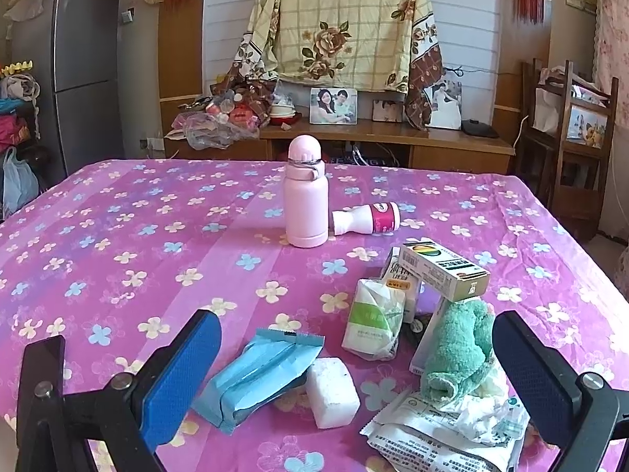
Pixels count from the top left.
Comparing the blue pouch at (272, 365) and the white foam block at (330, 388), the physically smaller object is the white foam block.
the depth move for the pink flask at (307, 186) to reach the blue pouch at (272, 365), relative to the camera, is closer
The move from the blue pouch at (272, 365) to the small carton at (457, 278) in camera left/right, up/down and forward/back is 7 in to the right, 3 in up and 2 in forward.
Horizontal move in the image needed to bring the white foam block at (330, 388) to the pink flowered cloth at (116, 255): left.
In the image, the pink flask at (307, 186) is, relative to the small carton at (457, 278), on the left.
